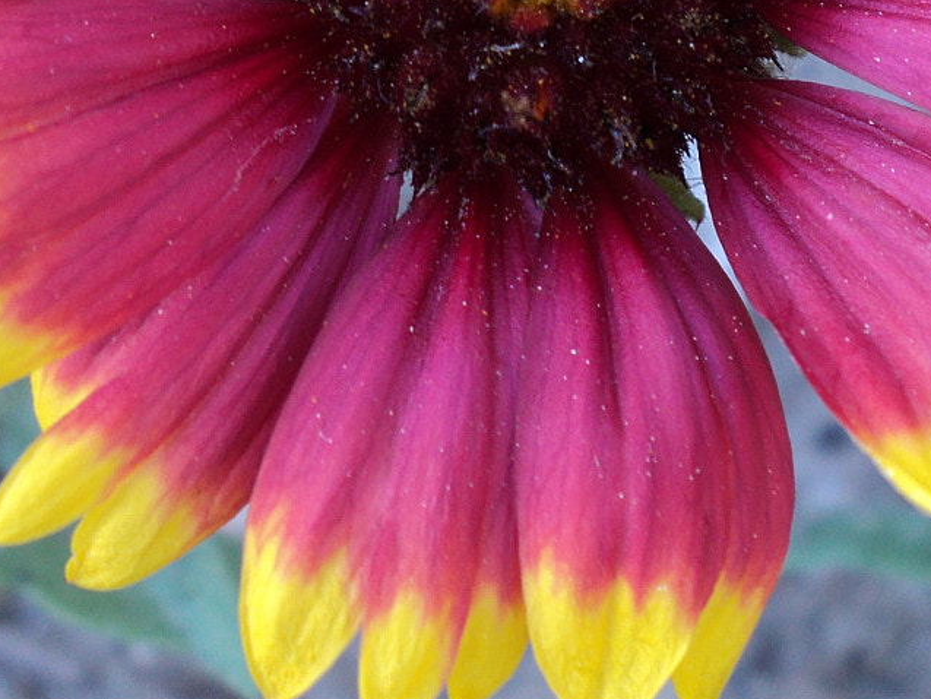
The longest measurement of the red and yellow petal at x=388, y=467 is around 2.1 cm.
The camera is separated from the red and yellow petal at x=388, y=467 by 9.6 cm.
